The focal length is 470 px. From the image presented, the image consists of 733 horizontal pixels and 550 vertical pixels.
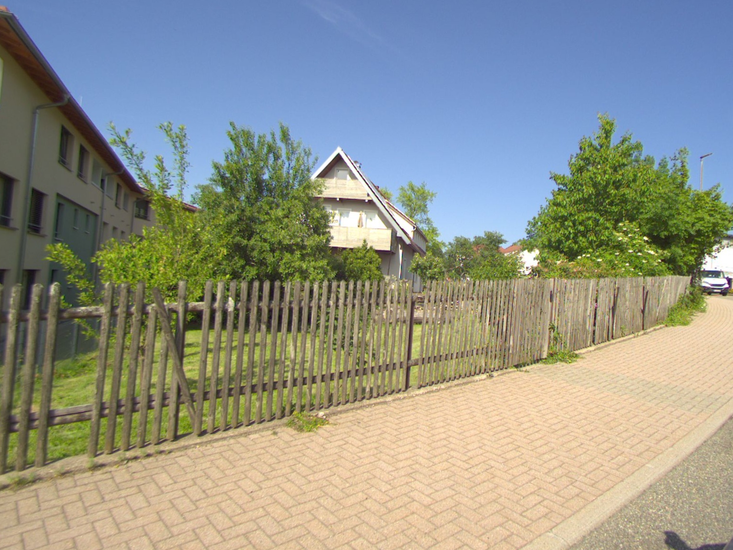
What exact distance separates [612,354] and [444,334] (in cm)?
398

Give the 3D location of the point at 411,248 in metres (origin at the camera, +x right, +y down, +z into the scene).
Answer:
(3.80, -2.12, 39.14)

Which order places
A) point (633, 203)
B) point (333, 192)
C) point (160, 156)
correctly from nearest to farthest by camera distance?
point (160, 156), point (633, 203), point (333, 192)

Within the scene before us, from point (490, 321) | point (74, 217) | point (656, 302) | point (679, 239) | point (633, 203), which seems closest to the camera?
point (490, 321)

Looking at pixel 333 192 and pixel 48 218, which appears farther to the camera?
pixel 333 192

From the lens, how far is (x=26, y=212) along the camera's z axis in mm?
17206

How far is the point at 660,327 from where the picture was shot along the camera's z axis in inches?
434

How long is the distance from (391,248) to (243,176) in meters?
16.0

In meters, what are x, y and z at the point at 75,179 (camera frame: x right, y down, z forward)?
(-13.86, -4.42, 23.55)

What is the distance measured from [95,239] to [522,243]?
5810cm

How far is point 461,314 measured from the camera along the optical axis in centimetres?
574

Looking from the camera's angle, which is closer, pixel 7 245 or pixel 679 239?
pixel 679 239

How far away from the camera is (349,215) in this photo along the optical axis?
1385 inches

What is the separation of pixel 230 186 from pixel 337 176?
2118 cm

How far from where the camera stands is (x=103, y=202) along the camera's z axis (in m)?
30.2

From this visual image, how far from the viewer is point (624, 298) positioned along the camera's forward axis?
943 centimetres

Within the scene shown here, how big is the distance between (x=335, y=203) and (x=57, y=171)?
59.8 ft

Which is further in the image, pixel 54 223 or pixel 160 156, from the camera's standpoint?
pixel 54 223

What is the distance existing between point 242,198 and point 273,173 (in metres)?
2.46

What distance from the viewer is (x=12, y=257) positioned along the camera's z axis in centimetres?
1668

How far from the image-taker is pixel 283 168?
63.1ft

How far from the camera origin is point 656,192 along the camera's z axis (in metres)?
14.9

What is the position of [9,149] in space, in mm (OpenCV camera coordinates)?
(-11300, -3837, 15757)
